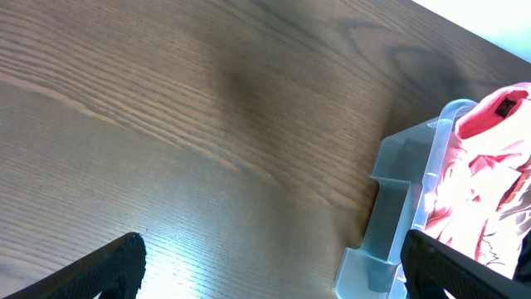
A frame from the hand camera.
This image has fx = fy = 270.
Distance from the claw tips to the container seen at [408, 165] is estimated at 28 cm.
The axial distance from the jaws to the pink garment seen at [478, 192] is 14 cm.
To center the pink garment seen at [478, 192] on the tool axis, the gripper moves 20 cm to the right and 8 cm down.
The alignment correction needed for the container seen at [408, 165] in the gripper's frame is 17 cm to the right and 8 cm down.
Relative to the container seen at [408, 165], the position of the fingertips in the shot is lower.
